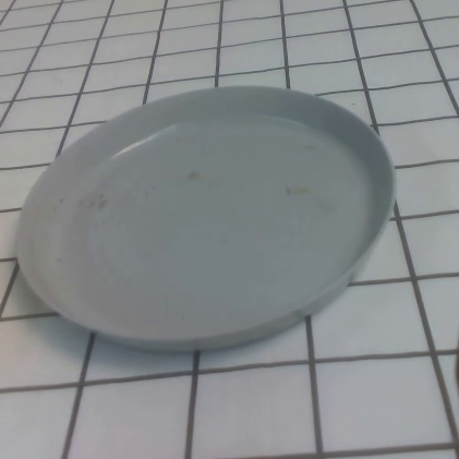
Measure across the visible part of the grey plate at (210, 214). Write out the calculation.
Physical size ≈ 19.7 cm
Opposite edges: (17, 246), (394, 192)
Size in pixels = √((394 - 17)² + (246 - 192)²) = 381 px
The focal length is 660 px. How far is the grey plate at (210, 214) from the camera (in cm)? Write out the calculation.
Depth = focal length × physical size / size in pixels = 660 × 19.7 / 381 = 34.1 cm
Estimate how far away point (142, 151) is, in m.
0.419
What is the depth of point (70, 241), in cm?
36.4
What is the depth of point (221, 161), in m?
0.401
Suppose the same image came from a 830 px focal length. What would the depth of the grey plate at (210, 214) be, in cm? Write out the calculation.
Depth = focal length × physical size / size in pixels = 830 × 19.7 / 381 = 42.9 cm
